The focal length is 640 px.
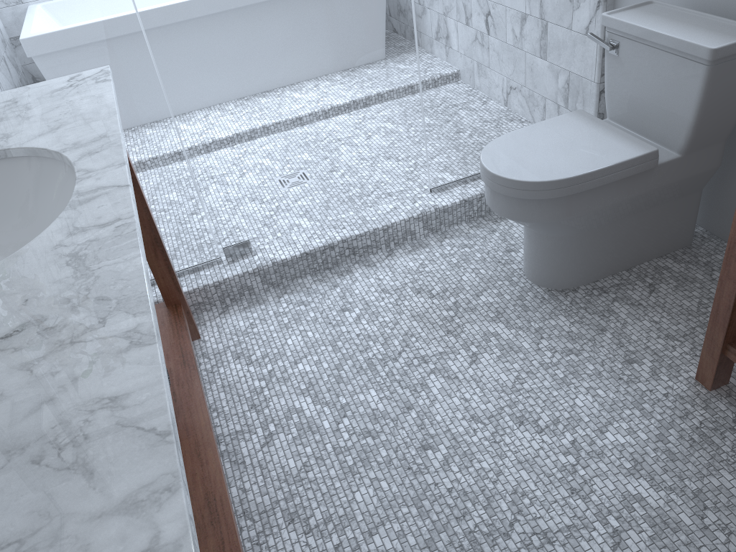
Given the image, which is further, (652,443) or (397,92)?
(397,92)

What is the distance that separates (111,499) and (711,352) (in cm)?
150

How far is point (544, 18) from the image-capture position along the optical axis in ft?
15.0

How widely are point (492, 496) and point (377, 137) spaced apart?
332 cm

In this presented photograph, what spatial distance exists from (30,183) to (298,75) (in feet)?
12.5

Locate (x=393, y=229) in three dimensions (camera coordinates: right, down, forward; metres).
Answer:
(0.09, -0.17, 2.34)

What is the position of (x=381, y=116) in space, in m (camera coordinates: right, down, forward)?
(0.10, -1.16, 4.64)

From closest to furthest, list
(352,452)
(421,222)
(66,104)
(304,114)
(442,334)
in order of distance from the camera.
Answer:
(66,104) < (352,452) < (442,334) < (421,222) < (304,114)

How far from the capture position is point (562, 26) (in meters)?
4.57

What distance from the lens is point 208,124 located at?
4.61 m

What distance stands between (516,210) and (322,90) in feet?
10.7

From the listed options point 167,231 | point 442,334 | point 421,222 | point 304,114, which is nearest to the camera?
point 442,334

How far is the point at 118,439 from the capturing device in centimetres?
64

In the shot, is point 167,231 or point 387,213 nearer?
point 387,213

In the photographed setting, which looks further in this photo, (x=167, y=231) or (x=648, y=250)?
(x=167, y=231)

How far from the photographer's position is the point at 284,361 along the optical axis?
198cm

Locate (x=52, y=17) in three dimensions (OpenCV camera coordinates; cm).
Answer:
(-253, -207, 511)

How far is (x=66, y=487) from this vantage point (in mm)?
600

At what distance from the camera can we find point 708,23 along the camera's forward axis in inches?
69.9

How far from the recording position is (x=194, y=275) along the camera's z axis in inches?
87.9

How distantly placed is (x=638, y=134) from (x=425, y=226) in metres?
0.79

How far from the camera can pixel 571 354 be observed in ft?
6.01

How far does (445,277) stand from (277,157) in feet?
8.04
